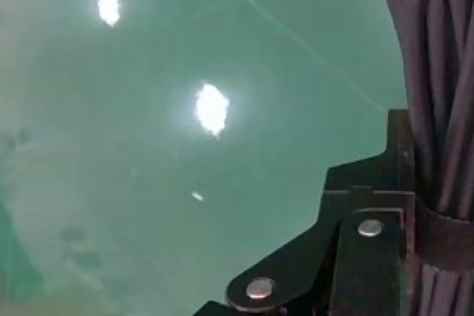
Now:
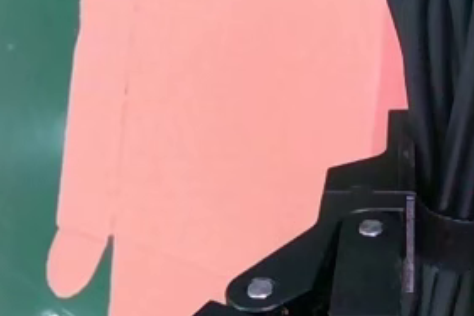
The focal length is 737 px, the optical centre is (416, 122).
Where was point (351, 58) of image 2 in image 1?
out of view
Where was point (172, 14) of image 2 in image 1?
out of view
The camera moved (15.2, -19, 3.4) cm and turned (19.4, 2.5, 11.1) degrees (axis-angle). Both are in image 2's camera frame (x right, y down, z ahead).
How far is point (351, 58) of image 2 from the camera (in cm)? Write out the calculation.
In image 1: out of view, so can't triangulate
Estimated depth ≈ 34.5 cm
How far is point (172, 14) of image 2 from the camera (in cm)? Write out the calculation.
In image 1: out of view, so can't triangulate
Estimated depth ≈ 43.1 cm
